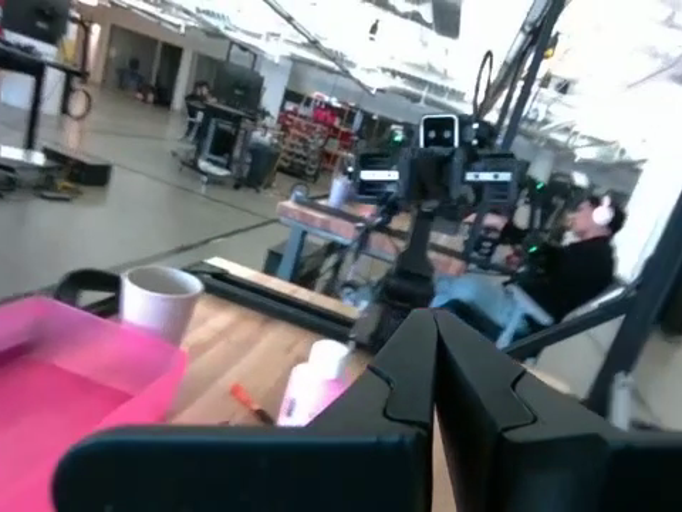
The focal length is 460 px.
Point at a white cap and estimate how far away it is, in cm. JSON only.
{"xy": [328, 353], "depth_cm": 37.8}
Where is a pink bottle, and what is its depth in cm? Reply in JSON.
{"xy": [317, 384], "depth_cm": 37.0}
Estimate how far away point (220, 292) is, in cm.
80.4
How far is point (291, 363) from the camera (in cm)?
66.6
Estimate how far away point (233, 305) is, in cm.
78.8
